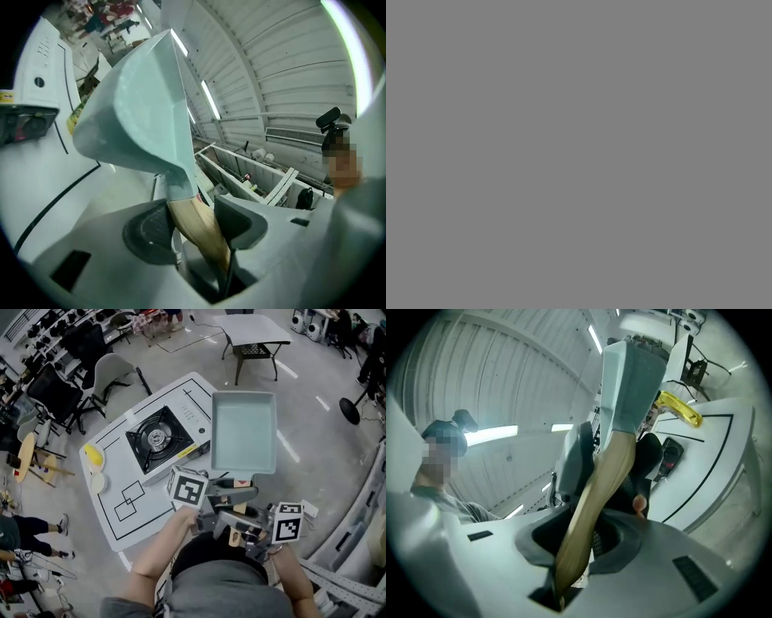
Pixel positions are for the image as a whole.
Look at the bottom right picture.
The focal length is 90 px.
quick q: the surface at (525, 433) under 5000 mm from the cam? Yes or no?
Yes
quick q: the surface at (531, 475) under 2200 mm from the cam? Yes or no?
No
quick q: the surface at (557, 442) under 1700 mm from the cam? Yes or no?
No
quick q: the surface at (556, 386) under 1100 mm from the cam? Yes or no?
No
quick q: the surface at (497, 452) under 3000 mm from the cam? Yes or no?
Yes
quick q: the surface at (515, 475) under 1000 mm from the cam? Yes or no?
No
